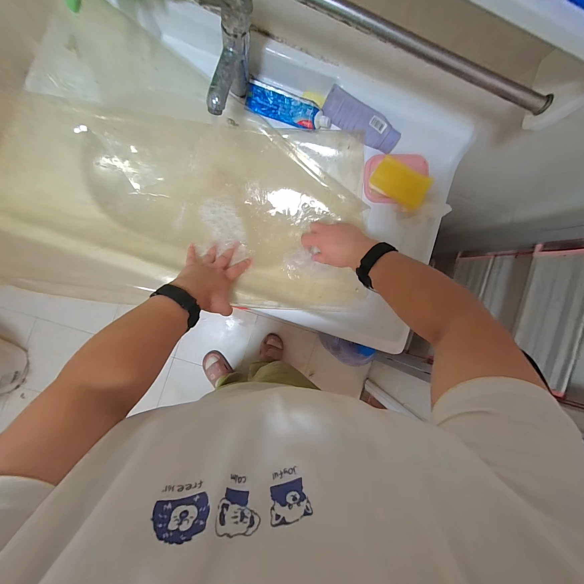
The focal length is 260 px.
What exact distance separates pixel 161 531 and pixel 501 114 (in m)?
0.714

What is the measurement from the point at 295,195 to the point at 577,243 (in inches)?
23.60

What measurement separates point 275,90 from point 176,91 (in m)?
0.187

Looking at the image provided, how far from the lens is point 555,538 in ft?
0.430

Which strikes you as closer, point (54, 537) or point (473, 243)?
point (54, 537)

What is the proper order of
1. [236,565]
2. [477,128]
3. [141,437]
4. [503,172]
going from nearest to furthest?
[236,565], [141,437], [477,128], [503,172]

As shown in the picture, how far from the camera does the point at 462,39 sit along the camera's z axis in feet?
1.281

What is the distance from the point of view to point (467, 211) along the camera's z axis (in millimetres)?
879

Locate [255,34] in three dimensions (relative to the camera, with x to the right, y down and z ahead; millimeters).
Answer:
(-63, -450, 463)

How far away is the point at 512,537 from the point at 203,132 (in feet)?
2.035

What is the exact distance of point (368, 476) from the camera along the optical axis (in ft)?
0.609

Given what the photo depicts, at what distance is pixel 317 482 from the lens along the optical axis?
0.191 m

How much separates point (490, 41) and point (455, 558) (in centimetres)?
59.1

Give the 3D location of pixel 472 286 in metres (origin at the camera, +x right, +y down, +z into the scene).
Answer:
(0.535, -0.017, 0.785)

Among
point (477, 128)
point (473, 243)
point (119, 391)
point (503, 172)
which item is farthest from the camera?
point (473, 243)

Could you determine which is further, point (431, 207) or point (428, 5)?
point (431, 207)

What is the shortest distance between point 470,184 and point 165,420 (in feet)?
3.361

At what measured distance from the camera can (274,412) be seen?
25.3cm

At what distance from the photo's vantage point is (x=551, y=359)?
53.1 cm

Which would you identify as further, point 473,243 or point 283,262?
point 473,243

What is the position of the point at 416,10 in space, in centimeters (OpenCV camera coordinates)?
(17.3, -38.9, 36.6)

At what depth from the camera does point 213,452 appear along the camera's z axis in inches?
8.12

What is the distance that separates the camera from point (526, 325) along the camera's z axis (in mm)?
589
